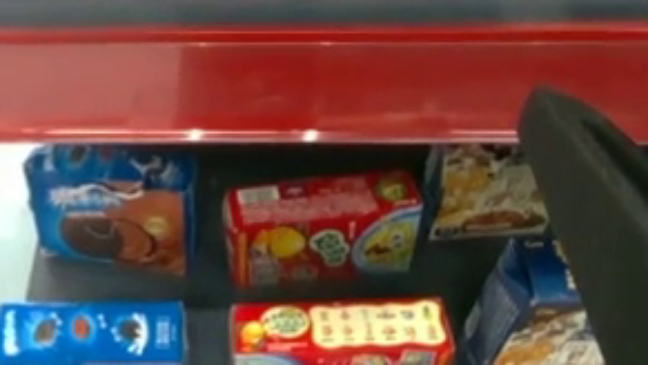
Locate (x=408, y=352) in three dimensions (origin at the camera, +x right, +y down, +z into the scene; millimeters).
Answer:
(51, 110, 495)

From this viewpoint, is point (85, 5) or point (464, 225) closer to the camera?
point (85, 5)

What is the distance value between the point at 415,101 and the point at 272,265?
31.9 cm

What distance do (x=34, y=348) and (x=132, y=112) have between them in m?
0.276

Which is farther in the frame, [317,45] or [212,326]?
[212,326]

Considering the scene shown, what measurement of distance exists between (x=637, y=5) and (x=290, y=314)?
0.304 m

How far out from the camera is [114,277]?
0.566m

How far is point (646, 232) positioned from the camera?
4.10 inches

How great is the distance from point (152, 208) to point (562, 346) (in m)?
0.287

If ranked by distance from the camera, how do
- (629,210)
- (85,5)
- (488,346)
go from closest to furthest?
(629,210), (85,5), (488,346)

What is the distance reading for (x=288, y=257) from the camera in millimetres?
551

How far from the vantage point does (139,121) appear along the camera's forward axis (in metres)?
0.245

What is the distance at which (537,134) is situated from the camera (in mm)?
132

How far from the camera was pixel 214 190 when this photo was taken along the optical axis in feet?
1.851

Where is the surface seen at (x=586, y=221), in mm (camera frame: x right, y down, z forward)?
(38, 6, 117)

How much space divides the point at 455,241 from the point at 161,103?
15.89 inches

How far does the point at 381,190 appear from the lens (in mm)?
543

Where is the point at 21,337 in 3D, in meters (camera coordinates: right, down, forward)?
(-0.198, 0.103, 0.455)

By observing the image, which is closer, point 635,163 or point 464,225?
point 635,163

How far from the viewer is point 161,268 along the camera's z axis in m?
0.570

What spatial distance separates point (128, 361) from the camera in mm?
457

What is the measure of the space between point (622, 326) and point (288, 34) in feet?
0.501

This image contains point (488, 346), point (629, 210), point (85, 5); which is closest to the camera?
point (629, 210)
